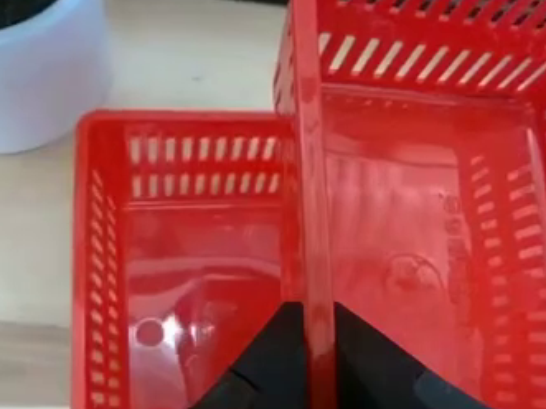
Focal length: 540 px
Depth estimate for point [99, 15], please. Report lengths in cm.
23.8

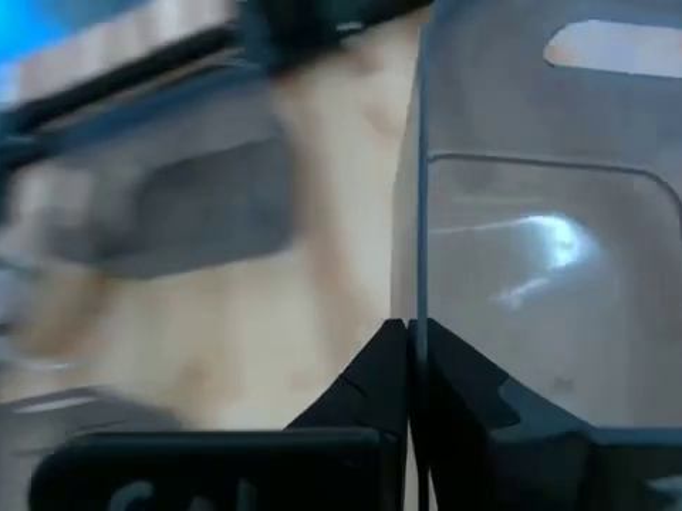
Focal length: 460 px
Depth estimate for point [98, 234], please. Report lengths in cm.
46.3

